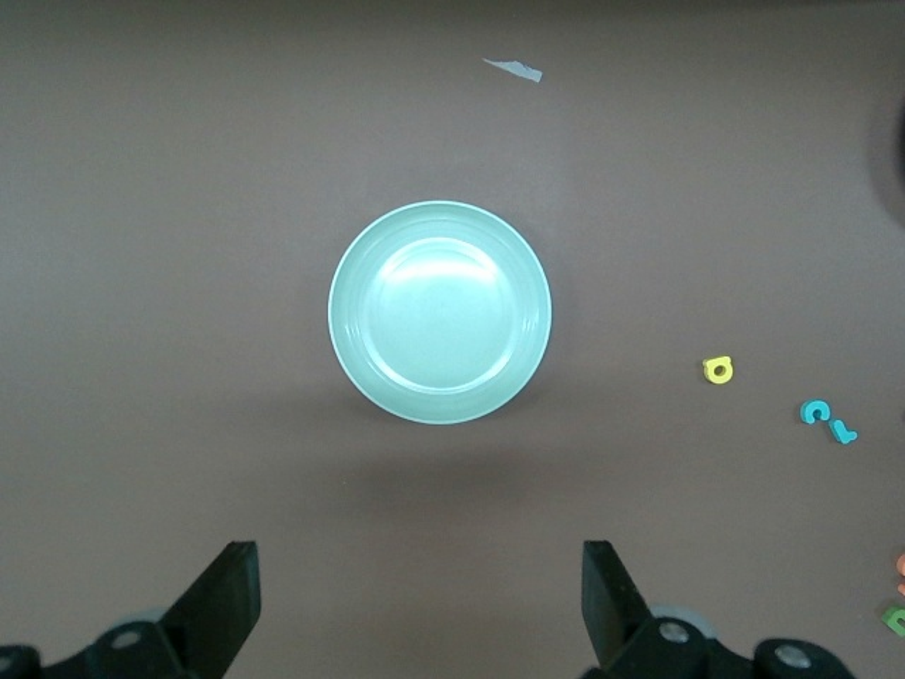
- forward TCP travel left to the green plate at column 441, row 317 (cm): 34.8
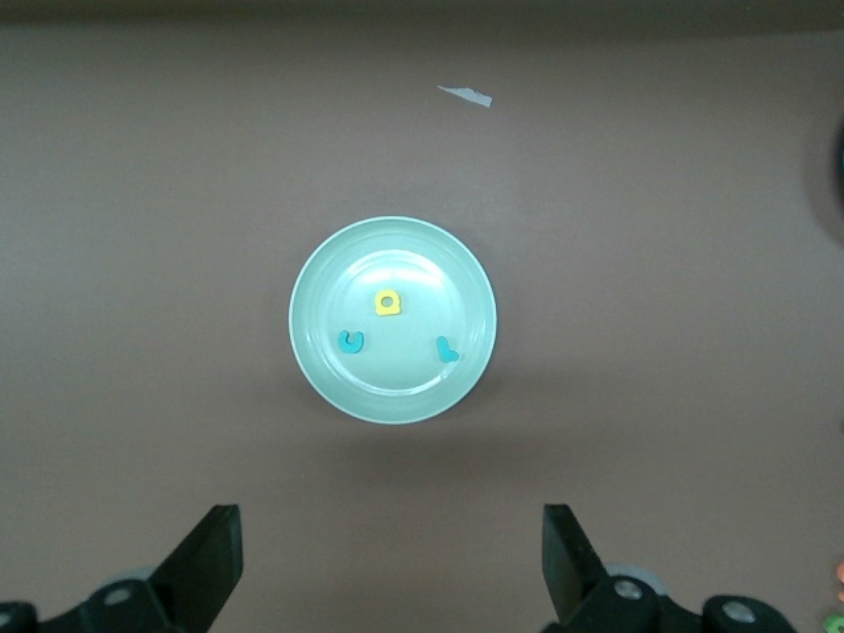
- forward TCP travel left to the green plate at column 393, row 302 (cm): 34.5
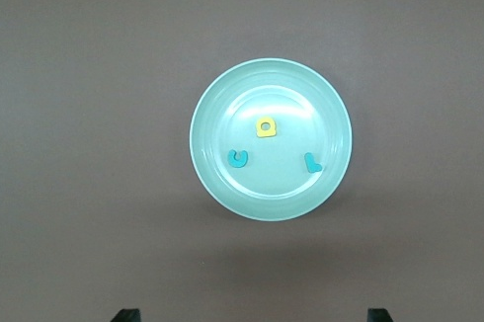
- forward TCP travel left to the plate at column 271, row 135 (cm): 32.8
